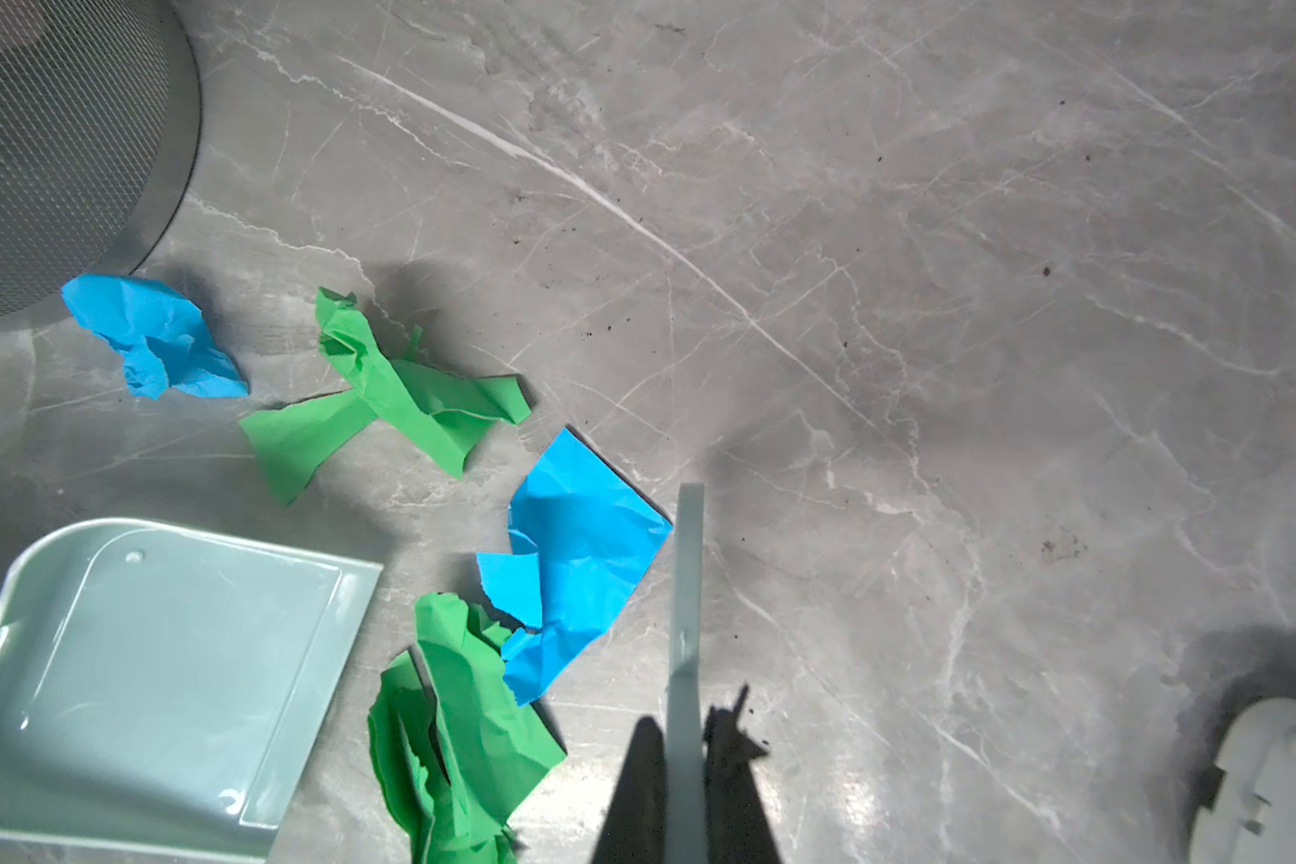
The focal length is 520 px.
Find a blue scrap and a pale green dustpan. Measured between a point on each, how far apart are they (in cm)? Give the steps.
Blue scrap: at (578, 560), depth ≈ 24.0 cm
Pale green dustpan: at (153, 681), depth ≈ 23.7 cm
Difference in the image plane ≈ 20.2 cm
Depth difference = 24.0 − 23.7 = 0.3 cm
Total distance = √(difference in the image plane² + depth difference²) = √(20.2² + 0.3²) = 20.2 cm
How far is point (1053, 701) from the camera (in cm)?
22.2
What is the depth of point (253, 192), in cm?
28.3
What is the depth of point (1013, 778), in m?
0.220
